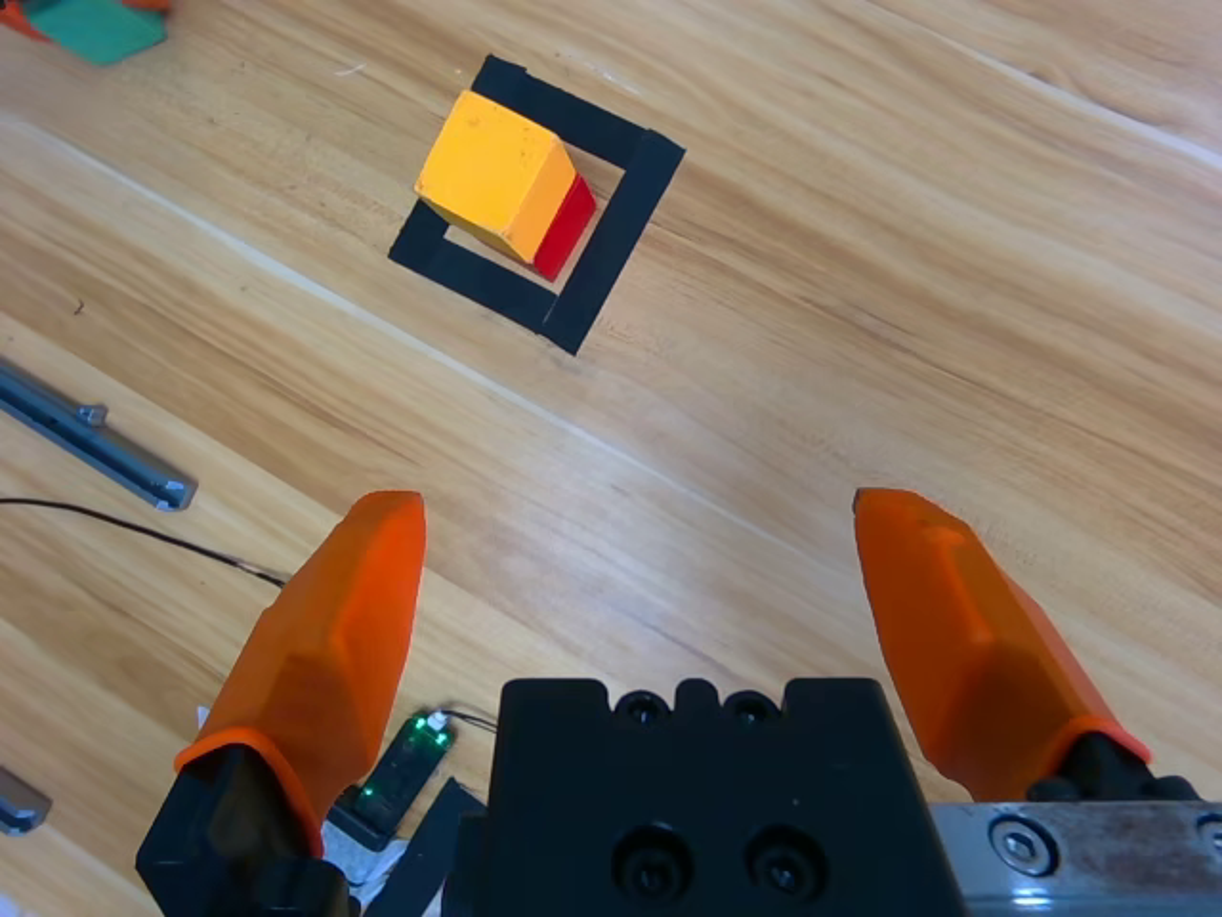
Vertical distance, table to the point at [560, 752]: 25.8cm
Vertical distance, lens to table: 33.2cm
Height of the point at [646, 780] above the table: 25.9cm
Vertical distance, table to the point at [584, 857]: 26.7cm
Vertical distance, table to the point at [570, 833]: 26.5cm
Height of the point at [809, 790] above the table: 25.8cm
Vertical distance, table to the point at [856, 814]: 26.0cm
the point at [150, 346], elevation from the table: 0.0cm
